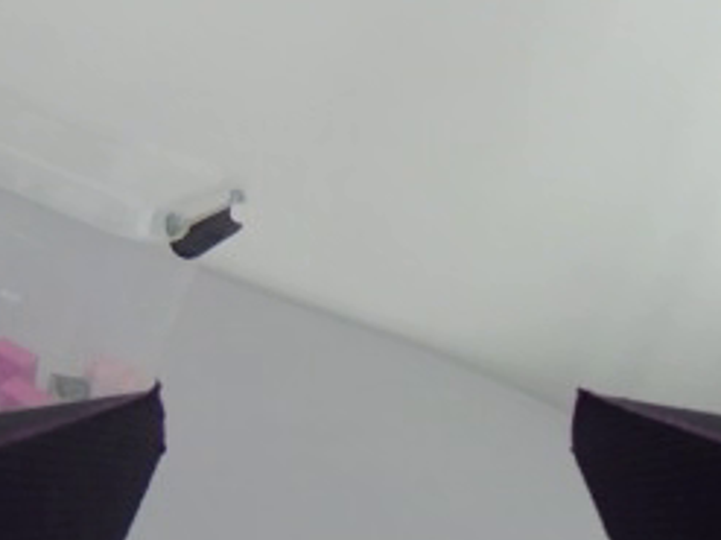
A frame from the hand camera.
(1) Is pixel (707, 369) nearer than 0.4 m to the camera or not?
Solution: Nope
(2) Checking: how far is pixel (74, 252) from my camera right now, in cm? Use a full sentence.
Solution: Pixel (74, 252) sits 28.4 cm from the camera.
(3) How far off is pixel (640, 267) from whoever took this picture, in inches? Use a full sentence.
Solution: In this image, the depth of pixel (640, 267) is roughly 32.4 in.
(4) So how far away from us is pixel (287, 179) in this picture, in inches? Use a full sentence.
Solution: Along the camera's viewing axis, pixel (287, 179) is 30.9 in out.
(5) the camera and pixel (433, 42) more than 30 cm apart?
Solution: Yep
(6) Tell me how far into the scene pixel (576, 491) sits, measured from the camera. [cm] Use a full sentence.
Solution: The camera is separated from pixel (576, 491) by 57.1 cm.
